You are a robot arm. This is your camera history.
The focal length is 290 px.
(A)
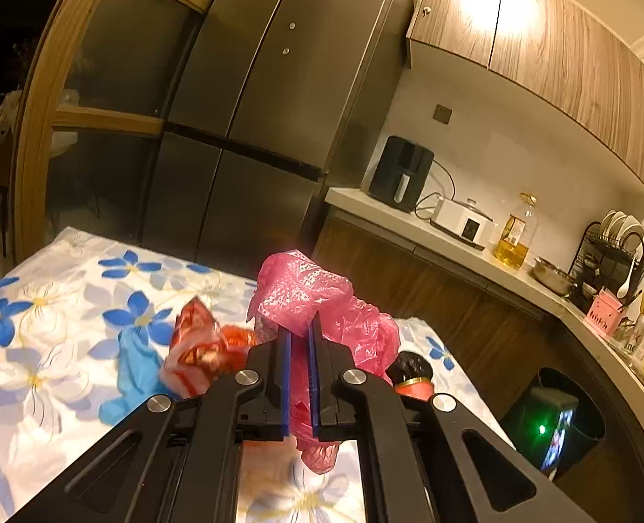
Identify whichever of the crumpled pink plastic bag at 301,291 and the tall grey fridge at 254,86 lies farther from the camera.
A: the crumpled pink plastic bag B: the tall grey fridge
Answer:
B
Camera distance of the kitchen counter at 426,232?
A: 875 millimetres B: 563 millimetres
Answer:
A
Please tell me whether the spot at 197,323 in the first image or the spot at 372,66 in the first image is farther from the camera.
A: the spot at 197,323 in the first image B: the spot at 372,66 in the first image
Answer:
B
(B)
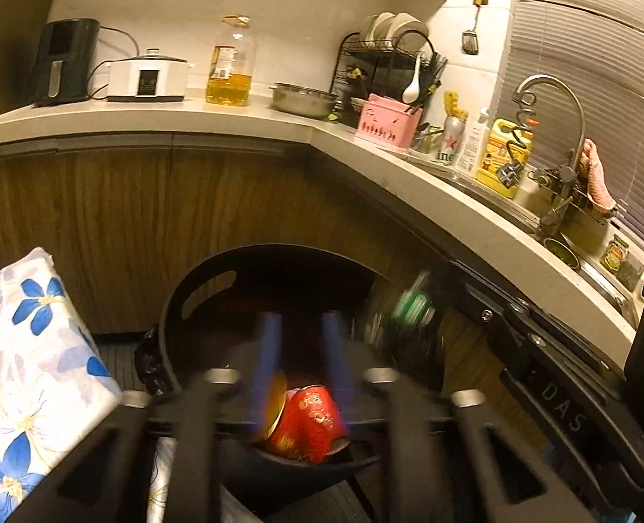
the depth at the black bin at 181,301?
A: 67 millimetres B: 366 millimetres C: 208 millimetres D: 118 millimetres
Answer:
C
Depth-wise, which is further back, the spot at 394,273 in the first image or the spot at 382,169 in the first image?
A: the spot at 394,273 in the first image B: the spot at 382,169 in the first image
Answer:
B
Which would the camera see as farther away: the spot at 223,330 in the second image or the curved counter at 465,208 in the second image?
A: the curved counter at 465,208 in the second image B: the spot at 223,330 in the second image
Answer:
A
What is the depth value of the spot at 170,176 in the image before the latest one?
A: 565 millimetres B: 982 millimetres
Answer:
B
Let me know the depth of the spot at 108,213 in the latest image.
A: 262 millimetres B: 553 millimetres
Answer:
B
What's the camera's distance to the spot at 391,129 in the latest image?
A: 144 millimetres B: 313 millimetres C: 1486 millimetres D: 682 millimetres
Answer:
D
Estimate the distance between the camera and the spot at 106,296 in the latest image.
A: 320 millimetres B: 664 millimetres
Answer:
B
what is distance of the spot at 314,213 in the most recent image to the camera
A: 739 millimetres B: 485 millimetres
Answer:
A
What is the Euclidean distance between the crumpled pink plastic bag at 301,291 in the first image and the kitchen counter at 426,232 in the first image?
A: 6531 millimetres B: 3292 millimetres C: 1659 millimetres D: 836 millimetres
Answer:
D
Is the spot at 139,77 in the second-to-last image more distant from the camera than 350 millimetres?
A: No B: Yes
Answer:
B
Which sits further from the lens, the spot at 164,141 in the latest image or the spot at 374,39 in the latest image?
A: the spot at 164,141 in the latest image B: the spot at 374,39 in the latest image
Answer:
B
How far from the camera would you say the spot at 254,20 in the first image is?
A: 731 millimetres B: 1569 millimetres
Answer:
A
